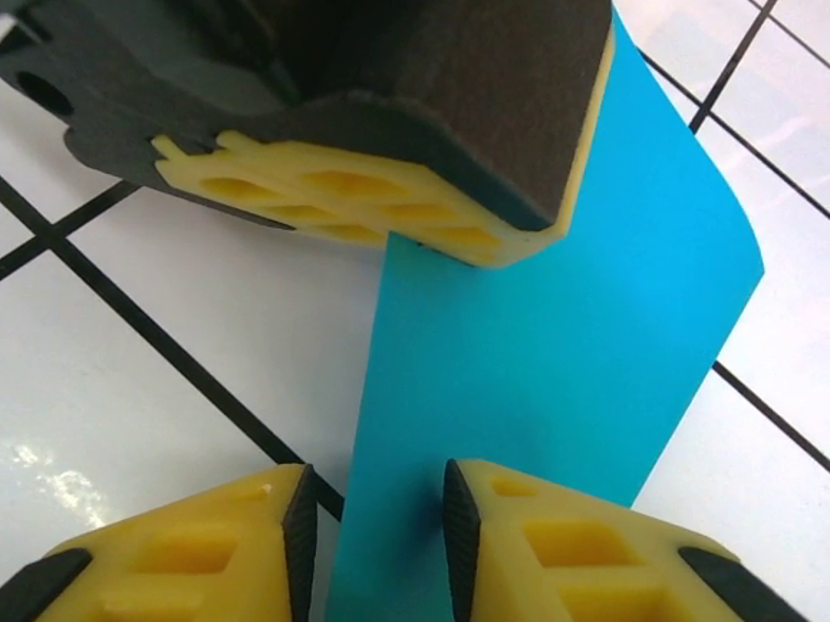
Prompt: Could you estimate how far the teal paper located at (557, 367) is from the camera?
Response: 12.5 cm

